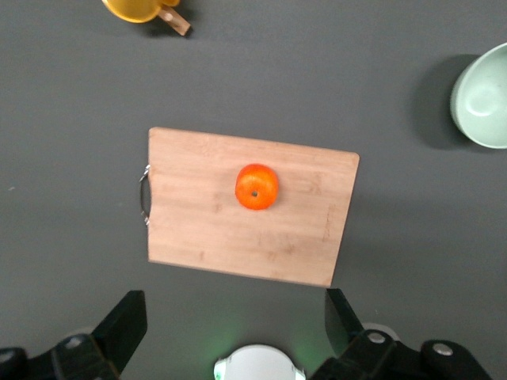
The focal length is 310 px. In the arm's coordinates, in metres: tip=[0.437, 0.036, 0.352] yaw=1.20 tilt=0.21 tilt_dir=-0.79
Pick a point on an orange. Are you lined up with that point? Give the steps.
Orange: at (257, 180)
Going straight down, the gripper lands at: (265, 181)
Offset right in the image ≈ -0.011 m
Offset up in the image ≈ 0.002 m
Image right, in the arm's axes = (cos(yaw), sin(yaw)) = (cos(1.20), sin(1.20)) = (0.362, 0.932)
Image up, in the arm's axes = (-sin(yaw), cos(yaw)) = (-0.932, 0.362)
Move = offset right * image right + offset up * image up = -0.011 * (0.362, 0.932) + 0.002 * (-0.932, 0.362) = (-0.006, -0.010) m
Goal = tip + move = (0.437, 0.036) + (-0.006, -0.010) = (0.431, 0.026) m
Length of the move = sqrt((-0.006)^2 + (-0.010)^2) = 0.012 m
Lined up (within 0.02 m)? 0.012 < 0.02, so yes
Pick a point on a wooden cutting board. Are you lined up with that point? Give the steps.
Wooden cutting board: at (200, 229)
Going straight down, the gripper lands at: (265, 181)
Offset right in the image ≈ -0.117 m
Offset up in the image ≈ -0.099 m
Image right, in the arm's axes = (cos(yaw), sin(yaw)) = (cos(1.20), sin(1.20)) = (0.362, 0.932)
Image up, in the arm's axes = (-sin(yaw), cos(yaw)) = (-0.932, 0.362)
Move = offset right * image right + offset up * image up = -0.117 * (0.362, 0.932) + (-0.099) * (-0.932, 0.362) = (0.050, -0.145) m
Goal = tip + move = (0.437, 0.036) + (0.050, -0.145) = (0.487, -0.109) m
Length of the move = sqrt(0.050^2 + (-0.145)^2) = 0.153 m
Lined up (within 0.02 m)? 0.153 >= 0.02, so no
